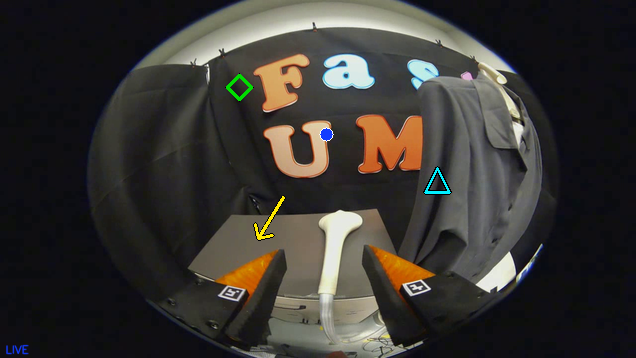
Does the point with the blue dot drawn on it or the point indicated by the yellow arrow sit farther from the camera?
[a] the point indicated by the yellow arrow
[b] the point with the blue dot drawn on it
b
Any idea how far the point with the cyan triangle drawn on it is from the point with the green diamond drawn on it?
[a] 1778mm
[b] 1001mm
b
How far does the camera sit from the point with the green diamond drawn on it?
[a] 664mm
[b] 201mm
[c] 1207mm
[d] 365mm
a
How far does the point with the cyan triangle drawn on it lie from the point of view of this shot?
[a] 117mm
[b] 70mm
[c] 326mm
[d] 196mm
d
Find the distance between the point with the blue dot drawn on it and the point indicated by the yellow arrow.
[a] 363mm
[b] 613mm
b
